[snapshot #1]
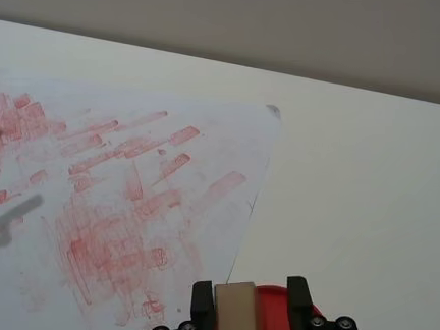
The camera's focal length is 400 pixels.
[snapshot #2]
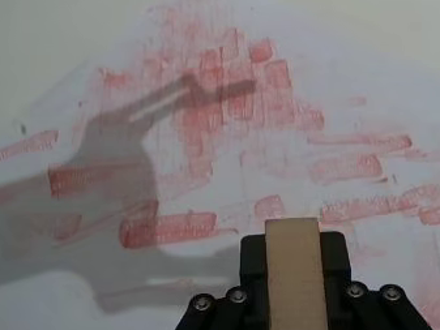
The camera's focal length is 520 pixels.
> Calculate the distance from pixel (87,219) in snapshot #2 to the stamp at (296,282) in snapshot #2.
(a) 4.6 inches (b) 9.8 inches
a
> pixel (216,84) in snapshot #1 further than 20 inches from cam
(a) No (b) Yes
a
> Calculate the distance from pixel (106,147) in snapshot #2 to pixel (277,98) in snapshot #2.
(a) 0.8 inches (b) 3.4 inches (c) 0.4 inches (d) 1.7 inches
b
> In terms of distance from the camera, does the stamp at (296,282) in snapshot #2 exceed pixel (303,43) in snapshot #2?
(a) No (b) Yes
a
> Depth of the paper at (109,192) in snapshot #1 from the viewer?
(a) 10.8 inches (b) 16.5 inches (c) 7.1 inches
a
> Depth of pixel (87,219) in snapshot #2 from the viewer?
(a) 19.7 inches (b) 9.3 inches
b
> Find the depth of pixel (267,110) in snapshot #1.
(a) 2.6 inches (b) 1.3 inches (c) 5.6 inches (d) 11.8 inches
d
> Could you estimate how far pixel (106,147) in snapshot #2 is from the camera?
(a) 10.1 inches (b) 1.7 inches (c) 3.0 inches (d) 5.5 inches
a
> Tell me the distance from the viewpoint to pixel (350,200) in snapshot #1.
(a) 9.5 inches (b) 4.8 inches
a
